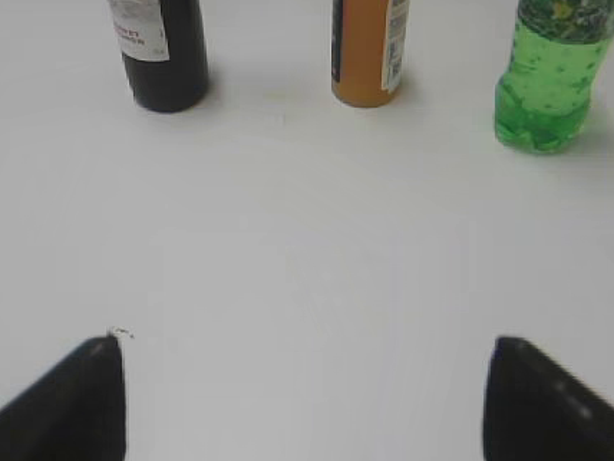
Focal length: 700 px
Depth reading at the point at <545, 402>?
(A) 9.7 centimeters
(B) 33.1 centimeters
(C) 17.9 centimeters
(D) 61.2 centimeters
A
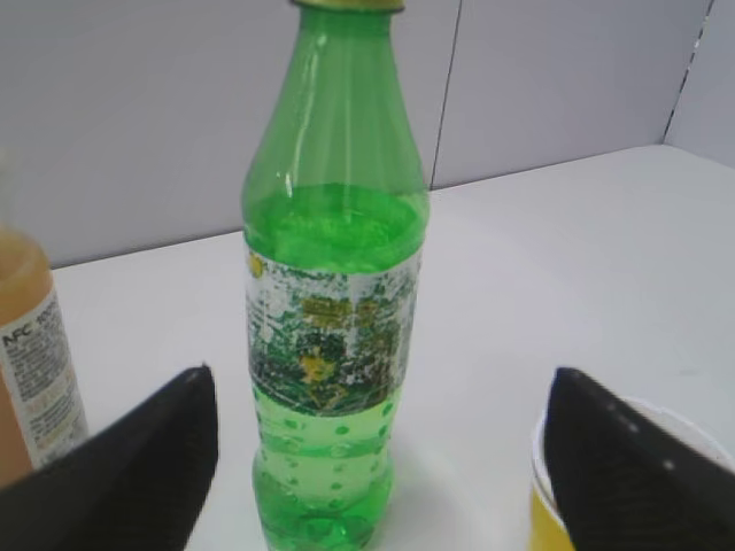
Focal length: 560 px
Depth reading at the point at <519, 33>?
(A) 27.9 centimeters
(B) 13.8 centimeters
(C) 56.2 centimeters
C
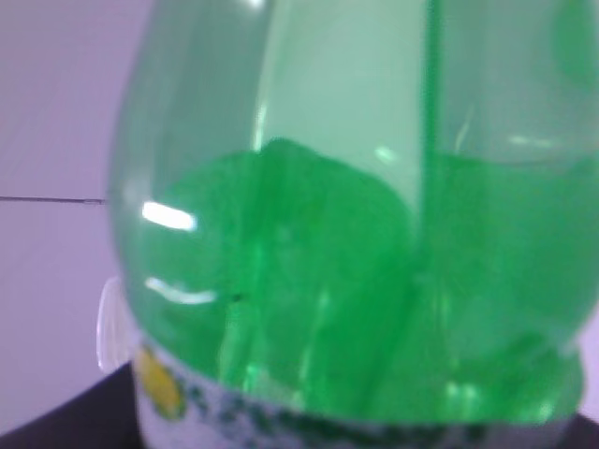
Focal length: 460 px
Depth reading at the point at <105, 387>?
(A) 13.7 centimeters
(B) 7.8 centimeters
B
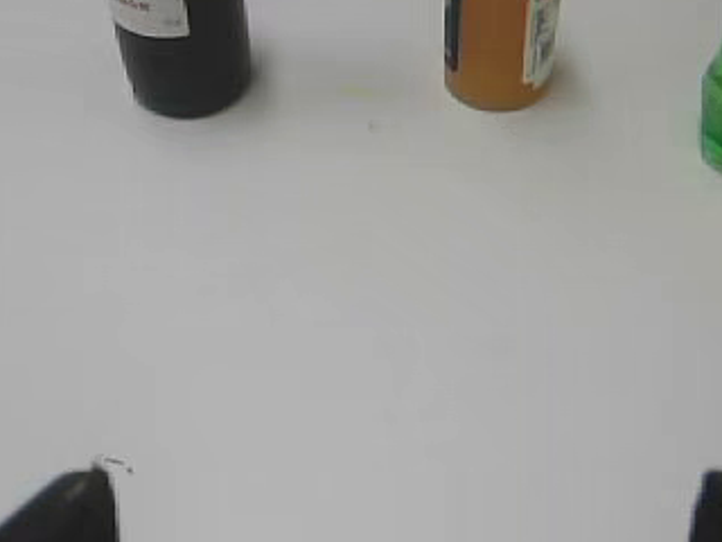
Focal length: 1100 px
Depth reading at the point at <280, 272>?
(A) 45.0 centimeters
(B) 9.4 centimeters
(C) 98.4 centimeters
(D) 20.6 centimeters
A
